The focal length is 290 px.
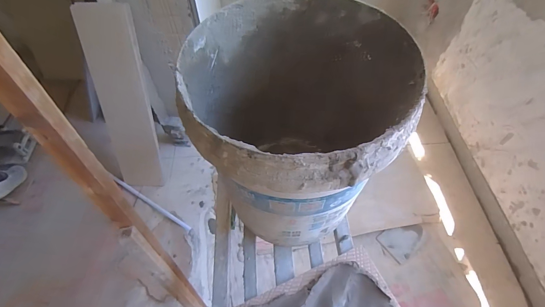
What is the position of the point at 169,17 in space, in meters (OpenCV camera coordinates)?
(-0.386, -0.510, 1.058)

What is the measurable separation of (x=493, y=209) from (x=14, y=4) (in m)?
2.48

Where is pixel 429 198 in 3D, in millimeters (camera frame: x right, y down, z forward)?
(720, 203, 1339)

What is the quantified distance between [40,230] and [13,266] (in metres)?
0.17

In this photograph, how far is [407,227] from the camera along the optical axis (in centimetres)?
123.3

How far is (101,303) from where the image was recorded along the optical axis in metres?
1.08

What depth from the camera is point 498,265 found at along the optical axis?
1.21m

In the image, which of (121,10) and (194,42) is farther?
(121,10)

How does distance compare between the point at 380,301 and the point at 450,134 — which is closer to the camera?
the point at 380,301

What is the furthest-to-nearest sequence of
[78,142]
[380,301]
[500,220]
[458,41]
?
[458,41]
[500,220]
[380,301]
[78,142]

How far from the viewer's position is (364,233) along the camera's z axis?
118.4 cm

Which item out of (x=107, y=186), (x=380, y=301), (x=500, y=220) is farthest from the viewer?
(x=500, y=220)

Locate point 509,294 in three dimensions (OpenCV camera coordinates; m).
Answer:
(0.939, 0.557, 1.167)

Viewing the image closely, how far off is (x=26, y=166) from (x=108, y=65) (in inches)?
27.36

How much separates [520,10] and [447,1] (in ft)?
1.38

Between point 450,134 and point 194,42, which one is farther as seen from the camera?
point 450,134

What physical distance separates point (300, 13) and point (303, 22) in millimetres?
15

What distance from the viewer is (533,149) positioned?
3.392 feet

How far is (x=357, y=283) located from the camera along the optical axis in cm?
53.5

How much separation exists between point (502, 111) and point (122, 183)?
162.5 cm

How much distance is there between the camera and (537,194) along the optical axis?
1038 millimetres

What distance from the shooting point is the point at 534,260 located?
3.515 feet

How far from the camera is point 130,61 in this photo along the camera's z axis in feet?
3.87
